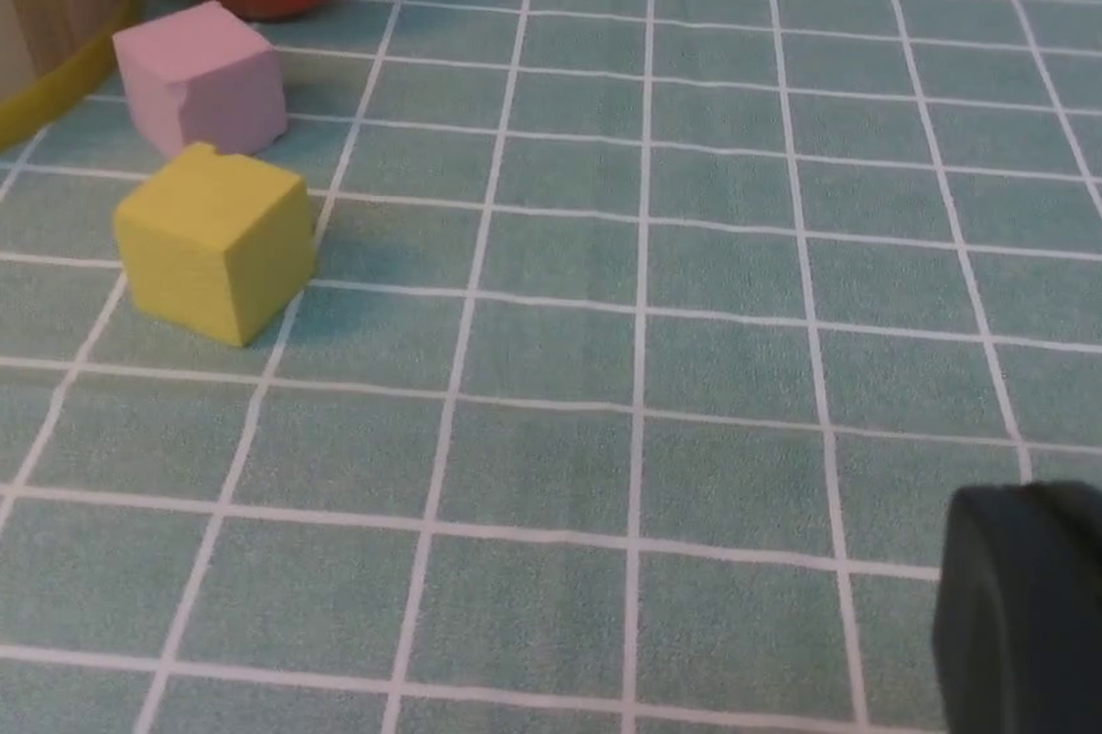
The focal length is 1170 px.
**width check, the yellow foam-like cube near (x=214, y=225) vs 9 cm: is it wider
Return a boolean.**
False

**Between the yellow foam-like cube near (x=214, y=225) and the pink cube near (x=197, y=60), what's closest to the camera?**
yellow foam-like cube

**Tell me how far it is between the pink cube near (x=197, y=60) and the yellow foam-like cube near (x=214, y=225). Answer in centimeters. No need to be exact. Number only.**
8

